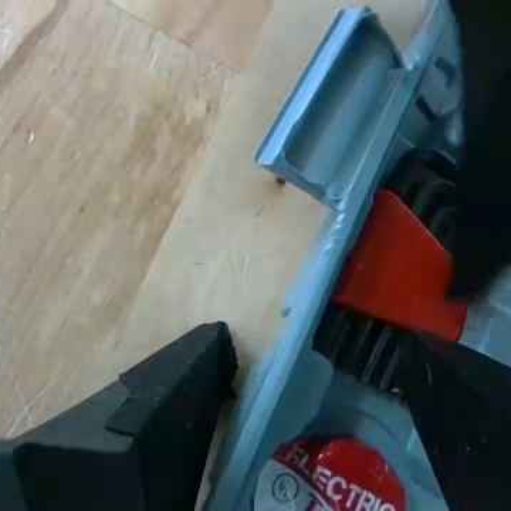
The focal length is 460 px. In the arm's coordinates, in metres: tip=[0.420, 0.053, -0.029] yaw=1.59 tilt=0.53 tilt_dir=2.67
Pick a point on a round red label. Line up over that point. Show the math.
Round red label: pixel (327, 476)
Spot straight below the gripper: (308, 340)
Offset right in the picture: about 0.000 m
Offset up in the picture: about -0.028 m
Picture right, in the arm's axes = (cos(yaw), sin(yaw)) = (cos(1.59), sin(1.59)) = (-0.019, 1.000)
Picture up, in the arm's axes = (-sin(yaw), cos(yaw)) = (-1.000, -0.019)
Move = offset right * picture right + offset up * picture up = 0.000 * (-0.019, 1.000) + (-0.028) * (-1.000, -0.019) = (0.028, 0.001) m
Goal = tip + move = (0.420, 0.053) + (0.028, 0.001) = (0.448, 0.054) m
Length of the move = sqrt(0.028^2 + 0.001^2) = 0.028 m
Lined up before moving (within 0.02 m)? 0.028 >= 0.02, so no
